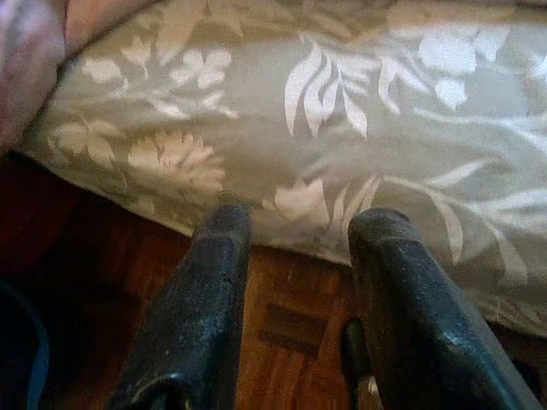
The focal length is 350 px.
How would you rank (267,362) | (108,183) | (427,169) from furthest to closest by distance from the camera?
(267,362)
(108,183)
(427,169)

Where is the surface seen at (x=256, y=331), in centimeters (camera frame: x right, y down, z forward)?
(-3.0, 25.2, 67.2)

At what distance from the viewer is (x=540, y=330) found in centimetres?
37.6

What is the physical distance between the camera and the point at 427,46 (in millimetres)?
309

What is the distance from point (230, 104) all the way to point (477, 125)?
21.6cm

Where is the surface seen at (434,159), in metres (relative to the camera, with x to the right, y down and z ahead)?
(0.138, -0.037, 0.290)

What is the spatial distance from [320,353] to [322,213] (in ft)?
1.440

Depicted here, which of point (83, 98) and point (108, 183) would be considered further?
point (108, 183)

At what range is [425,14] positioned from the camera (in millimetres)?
316

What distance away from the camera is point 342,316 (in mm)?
666

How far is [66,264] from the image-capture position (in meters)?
0.826

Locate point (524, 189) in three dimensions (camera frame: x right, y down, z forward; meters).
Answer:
(0.206, -0.011, 0.278)

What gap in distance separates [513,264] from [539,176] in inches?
2.99

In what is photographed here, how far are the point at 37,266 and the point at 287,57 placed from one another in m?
0.816

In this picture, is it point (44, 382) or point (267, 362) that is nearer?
point (44, 382)

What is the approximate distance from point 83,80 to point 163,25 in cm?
9.6

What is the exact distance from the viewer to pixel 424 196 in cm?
29.0

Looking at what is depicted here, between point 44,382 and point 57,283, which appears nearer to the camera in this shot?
point 44,382

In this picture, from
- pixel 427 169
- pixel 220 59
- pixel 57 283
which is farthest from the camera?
pixel 57 283

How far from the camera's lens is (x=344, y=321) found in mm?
663

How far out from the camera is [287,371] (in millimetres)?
649

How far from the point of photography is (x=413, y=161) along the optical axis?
0.958 feet

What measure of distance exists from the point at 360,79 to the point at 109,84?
0.237 metres
